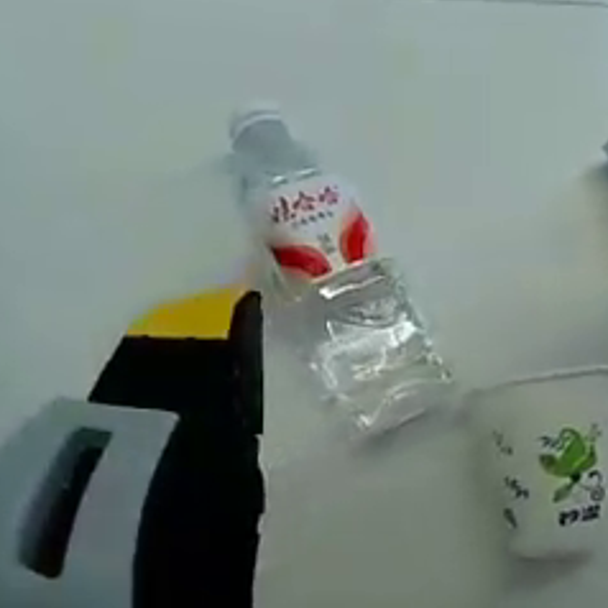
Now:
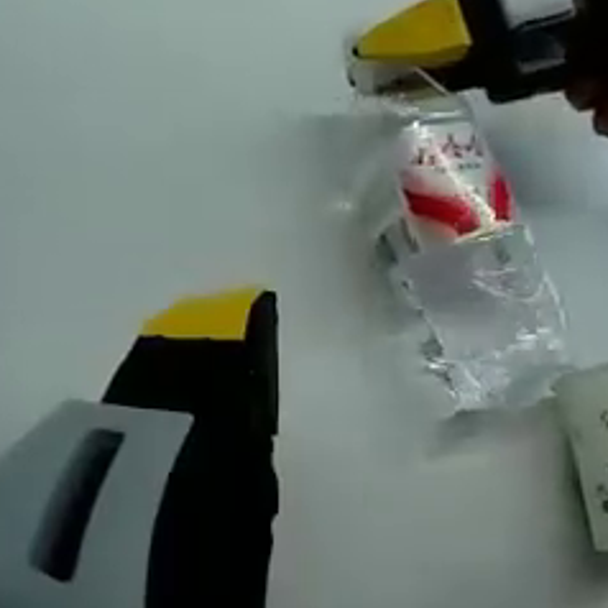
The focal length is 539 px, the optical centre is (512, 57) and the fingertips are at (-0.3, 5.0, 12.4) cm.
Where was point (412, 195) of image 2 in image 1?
[273, 248]
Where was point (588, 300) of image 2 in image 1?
[520, 295]
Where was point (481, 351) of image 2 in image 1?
[366, 382]
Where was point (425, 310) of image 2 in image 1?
[309, 347]
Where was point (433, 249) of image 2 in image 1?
[300, 293]
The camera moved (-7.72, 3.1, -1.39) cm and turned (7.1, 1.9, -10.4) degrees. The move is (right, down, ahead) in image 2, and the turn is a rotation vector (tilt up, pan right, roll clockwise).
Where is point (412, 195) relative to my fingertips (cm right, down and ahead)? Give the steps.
Match in image 1: (273, 248)
Lens distortion: too large to triangulate
Depth ≈ 20.1 cm
Right of the camera ≈ -3.8 cm
Down from the camera ≈ 5.3 cm
From the fingertips = (right, down, depth) − fingertips = (-3.8, 5.3, 20.1) − (-0.3, 5.0, 12.4) = (-3.5, 0.3, 7.7) cm
Between the fingers? no
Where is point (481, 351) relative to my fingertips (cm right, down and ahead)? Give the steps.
Match in image 1: (366, 382)
Lens distortion: too large to triangulate
Depth ≈ 18.9 cm
Right of the camera ≈ -1.2 cm
Down from the camera ≈ 11.6 cm
From the fingertips = (right, down, depth) − fingertips = (-1.2, 11.6, 18.9) − (-0.3, 5.0, 12.4) = (-0.9, 6.6, 6.5) cm
Between the fingers? no
